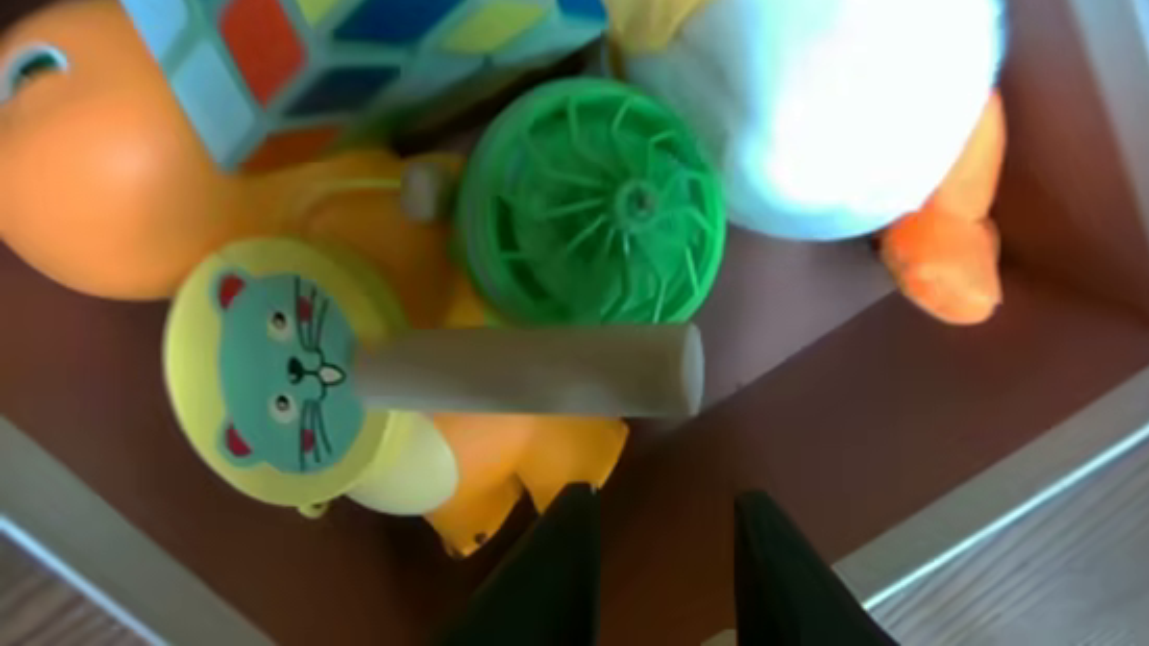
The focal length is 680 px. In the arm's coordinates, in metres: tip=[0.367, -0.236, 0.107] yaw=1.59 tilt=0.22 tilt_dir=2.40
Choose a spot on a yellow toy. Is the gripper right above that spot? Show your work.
Yellow toy: at (284, 303)
Going straight down, the gripper lands at: (610, 275)
Gap right in the picture ≈ -0.065 m
Gap up in the picture ≈ 0.017 m, after correcting for the viewing angle (in raw pixels, the point is below the landing spot)
Picture right, in the arm's axes = (cos(yaw), sin(yaw)) = (cos(1.59), sin(1.59)) = (-0.019, 1.000)
Picture up, in the arm's axes = (-sin(yaw), cos(yaw)) = (-1.000, -0.019)
Move = gap right × picture right + gap up × picture up = -0.065 × (-0.019, 1.000) + 0.017 × (-1.000, -0.019) = (-0.016, -0.065) m
New position = tip + move = (0.367, -0.236) + (-0.016, -0.065) = (0.351, -0.301) m
Length of the move = √((-0.016)² + (-0.065)²) = 0.067 m
Lined up (within 0.02 m)? 0.067 ≥ 0.02, so no
